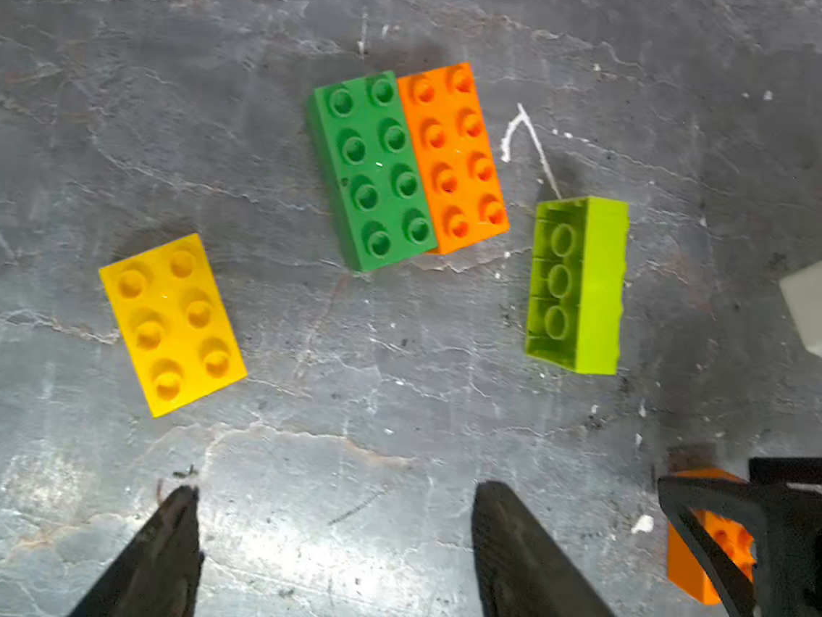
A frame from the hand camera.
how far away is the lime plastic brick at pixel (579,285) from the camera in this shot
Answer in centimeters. 18.9 centimeters
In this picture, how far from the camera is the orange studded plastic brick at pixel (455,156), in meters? 0.185 meters
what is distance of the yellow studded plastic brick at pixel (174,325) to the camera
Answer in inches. 6.2 inches
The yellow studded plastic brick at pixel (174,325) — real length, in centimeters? 4.8 centimeters
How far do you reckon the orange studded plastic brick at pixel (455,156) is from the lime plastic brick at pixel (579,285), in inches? 2.7 inches
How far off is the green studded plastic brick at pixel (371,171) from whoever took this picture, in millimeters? 176 millimeters
